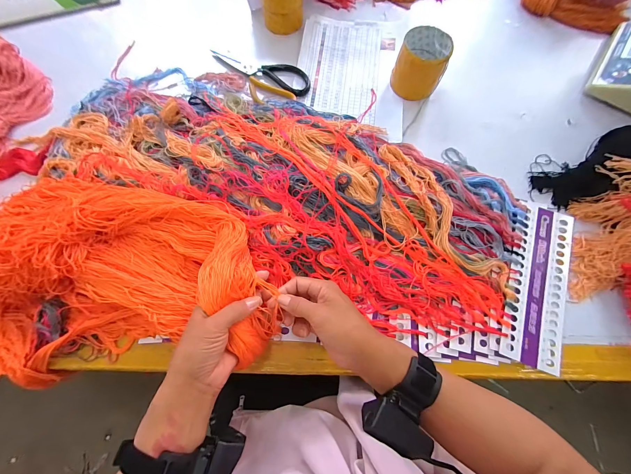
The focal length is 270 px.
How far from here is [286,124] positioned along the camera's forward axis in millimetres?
448

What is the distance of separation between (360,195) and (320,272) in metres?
0.130

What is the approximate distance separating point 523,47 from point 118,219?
829 millimetres

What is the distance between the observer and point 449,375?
306 millimetres

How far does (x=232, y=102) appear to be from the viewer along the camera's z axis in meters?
0.494

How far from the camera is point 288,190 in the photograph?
408 mm

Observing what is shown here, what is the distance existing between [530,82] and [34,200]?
2.882 feet

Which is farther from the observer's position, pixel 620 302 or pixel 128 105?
pixel 128 105

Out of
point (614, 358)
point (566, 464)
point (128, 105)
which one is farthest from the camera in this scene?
point (128, 105)

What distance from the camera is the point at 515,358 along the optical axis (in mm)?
364

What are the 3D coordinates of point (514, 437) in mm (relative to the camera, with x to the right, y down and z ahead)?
(191, 191, 259)

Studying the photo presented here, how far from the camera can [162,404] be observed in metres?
0.265

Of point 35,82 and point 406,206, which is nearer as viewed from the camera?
point 406,206

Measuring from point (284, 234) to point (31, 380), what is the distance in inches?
15.07

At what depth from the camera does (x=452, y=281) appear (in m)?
0.386

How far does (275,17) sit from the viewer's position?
541 mm

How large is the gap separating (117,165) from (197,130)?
0.130 metres

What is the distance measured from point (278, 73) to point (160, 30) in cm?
28.9

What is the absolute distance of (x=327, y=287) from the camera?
32.3cm

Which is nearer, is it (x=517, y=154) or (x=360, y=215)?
(x=360, y=215)

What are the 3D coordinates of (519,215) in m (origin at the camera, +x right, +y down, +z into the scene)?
(0.323, -0.033, 0.428)

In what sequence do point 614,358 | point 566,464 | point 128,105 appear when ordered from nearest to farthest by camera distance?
point 566,464
point 614,358
point 128,105

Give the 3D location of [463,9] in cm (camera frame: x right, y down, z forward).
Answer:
(32.9, -50.5, 60.2)
